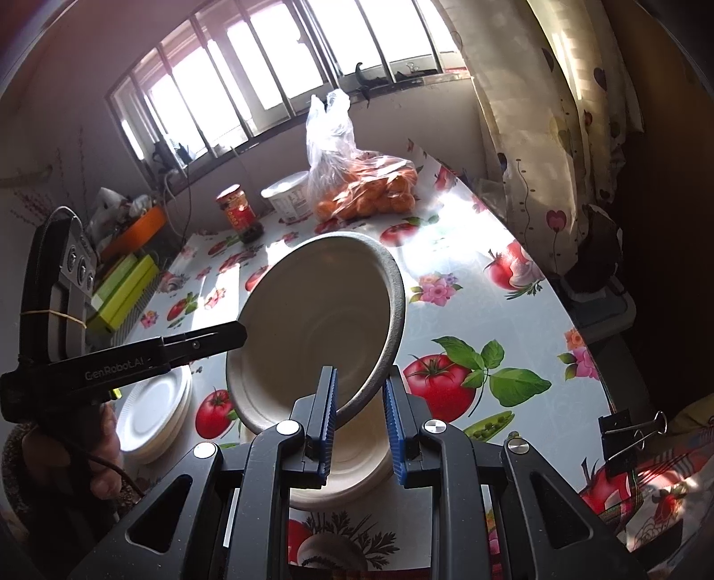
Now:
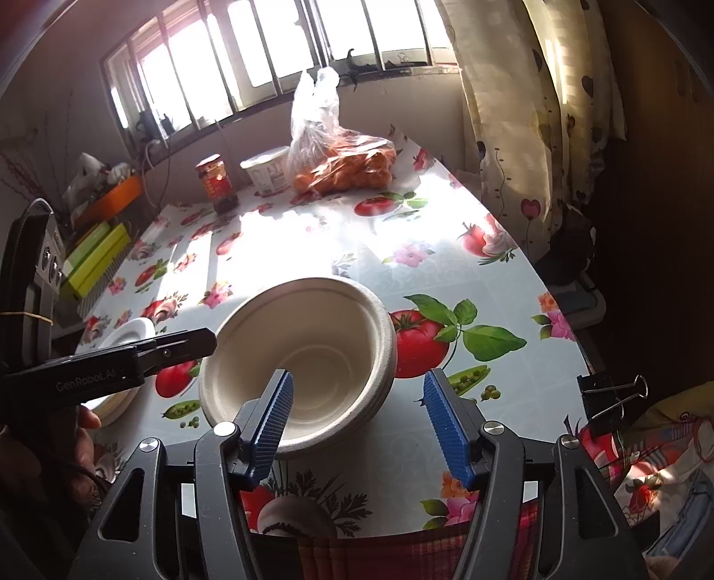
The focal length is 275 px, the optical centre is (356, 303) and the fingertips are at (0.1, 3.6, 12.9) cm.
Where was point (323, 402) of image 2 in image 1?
[353, 452]
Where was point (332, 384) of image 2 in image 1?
[359, 439]
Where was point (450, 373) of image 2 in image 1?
[475, 421]
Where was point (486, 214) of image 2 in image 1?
[512, 241]
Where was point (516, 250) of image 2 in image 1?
[543, 281]
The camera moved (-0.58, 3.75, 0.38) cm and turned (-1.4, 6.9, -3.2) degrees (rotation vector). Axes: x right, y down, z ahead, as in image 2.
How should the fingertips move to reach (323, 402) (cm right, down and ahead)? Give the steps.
In image 1: (353, 452)
Lens distortion: too large to triangulate
Estimated depth ≈ 18.3 cm
Right of the camera ≈ -2.3 cm
Down from the camera ≈ 6.9 cm
Offset = (right, down, depth) − fingertips = (-2.3, 6.9, 18.3) − (0.1, 3.6, 12.9) = (-2.4, 3.3, 5.4) cm
If I closed now, would that point be between the fingertips? no
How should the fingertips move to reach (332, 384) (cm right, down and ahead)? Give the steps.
In image 1: (359, 439)
Lens distortion: too large to triangulate
Estimated depth ≈ 19.0 cm
Right of the camera ≈ -1.7 cm
Down from the camera ≈ 5.8 cm
Offset = (right, down, depth) − fingertips = (-1.7, 5.8, 19.0) − (0.1, 3.6, 12.9) = (-1.8, 2.2, 6.1) cm
If I closed now, would that point be between the fingertips? no
